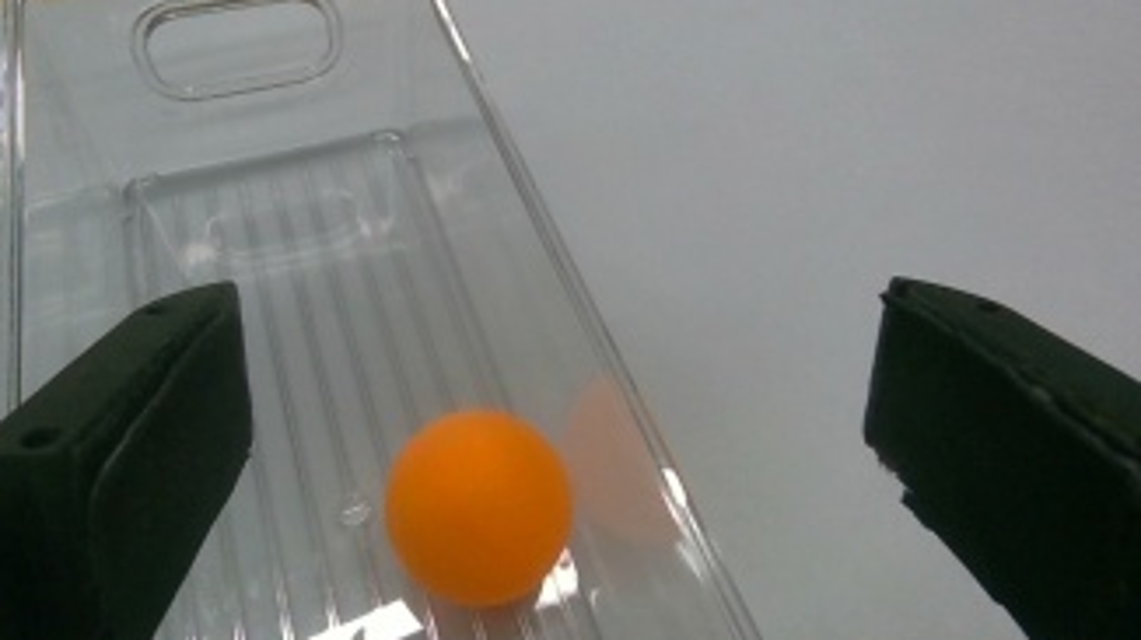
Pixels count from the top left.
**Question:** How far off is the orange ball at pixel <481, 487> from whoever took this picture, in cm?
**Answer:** 15.3cm

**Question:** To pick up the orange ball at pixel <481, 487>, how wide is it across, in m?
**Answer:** 0.038m

